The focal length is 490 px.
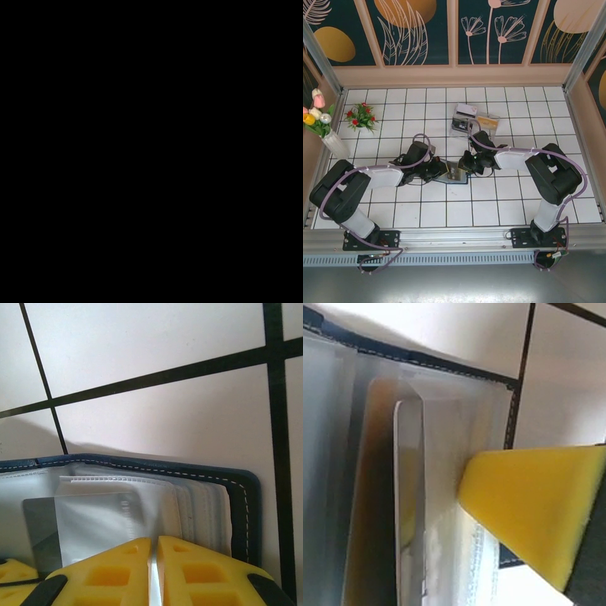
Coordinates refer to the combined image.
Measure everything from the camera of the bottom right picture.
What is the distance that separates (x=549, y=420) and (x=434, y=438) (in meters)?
0.09

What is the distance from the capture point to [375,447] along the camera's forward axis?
0.368 ft

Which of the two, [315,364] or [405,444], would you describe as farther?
[405,444]

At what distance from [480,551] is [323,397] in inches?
3.57

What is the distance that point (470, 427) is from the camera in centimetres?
14.6

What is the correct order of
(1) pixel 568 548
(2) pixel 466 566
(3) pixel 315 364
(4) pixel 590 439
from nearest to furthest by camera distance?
(3) pixel 315 364 → (1) pixel 568 548 → (2) pixel 466 566 → (4) pixel 590 439

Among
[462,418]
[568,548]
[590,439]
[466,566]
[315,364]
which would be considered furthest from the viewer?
[590,439]

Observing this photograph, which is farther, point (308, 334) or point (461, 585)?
point (461, 585)

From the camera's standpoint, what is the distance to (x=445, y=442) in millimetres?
134

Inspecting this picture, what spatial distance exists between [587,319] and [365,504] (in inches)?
5.61

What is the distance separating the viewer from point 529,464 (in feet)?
0.42

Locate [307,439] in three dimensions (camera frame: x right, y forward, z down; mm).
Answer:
(-29, 96, -3)

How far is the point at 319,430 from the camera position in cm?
9.8

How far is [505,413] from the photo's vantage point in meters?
0.17

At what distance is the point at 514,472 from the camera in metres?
0.13

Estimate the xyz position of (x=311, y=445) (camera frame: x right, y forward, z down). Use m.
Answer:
(-0.029, 0.097, -0.002)

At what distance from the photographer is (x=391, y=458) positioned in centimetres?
11.6

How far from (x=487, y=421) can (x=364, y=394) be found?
57 millimetres

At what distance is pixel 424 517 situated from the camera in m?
0.13

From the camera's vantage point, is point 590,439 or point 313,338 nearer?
point 313,338

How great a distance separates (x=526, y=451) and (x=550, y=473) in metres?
0.01

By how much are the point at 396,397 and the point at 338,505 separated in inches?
1.13

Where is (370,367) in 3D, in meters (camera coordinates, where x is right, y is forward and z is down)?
(-0.019, 0.110, -0.020)
